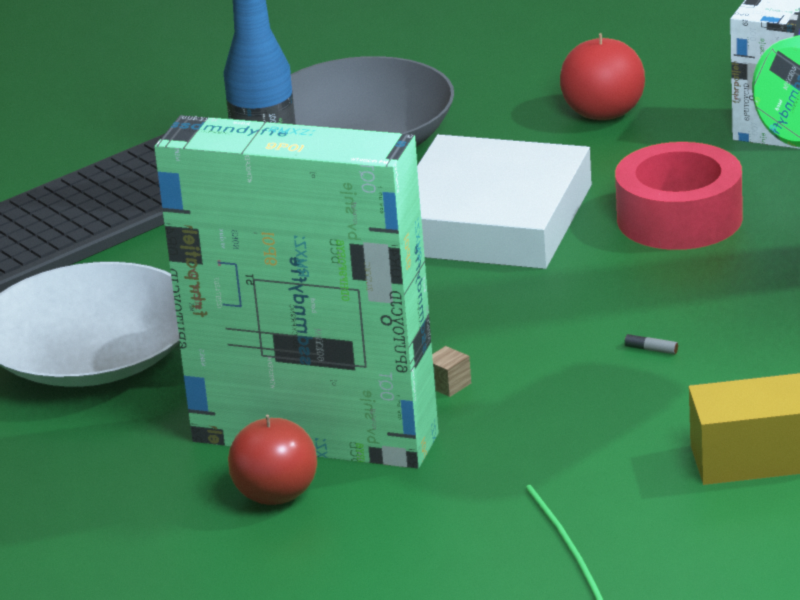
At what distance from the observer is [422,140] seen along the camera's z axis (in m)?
2.82

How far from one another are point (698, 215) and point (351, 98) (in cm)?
43.3

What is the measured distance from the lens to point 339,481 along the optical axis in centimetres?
238.4

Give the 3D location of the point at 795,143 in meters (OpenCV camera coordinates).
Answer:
(0.298, -0.118, 2.287)

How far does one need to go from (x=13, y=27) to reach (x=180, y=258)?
0.88 metres

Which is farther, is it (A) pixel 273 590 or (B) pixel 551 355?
(B) pixel 551 355

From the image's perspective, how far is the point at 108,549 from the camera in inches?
91.60

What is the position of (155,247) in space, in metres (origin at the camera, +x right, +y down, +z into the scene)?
(-0.220, -0.047, 2.734)

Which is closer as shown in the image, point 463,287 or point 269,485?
point 269,485

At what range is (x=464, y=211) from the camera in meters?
2.67

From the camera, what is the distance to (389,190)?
7.436 ft

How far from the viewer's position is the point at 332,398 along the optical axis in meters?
2.38

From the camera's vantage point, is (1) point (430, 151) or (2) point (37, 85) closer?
(1) point (430, 151)

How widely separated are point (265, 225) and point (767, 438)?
1.371 feet

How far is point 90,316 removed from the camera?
2.62 meters

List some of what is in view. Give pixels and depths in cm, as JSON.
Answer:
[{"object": "keyboard", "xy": [80, 214], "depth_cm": 276.3}]

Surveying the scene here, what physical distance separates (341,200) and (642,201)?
0.45 m

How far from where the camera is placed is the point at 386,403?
2368 mm
